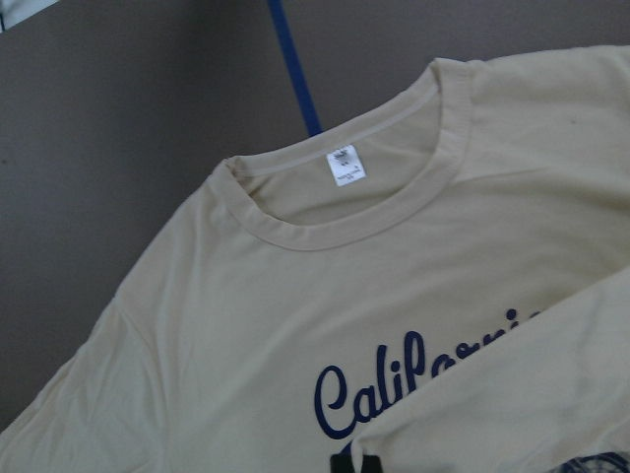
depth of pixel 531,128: 28.9 cm
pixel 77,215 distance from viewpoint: 38.1 cm
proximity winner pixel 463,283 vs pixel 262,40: pixel 463,283
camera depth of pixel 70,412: 37.1 cm
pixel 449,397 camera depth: 21.1 cm
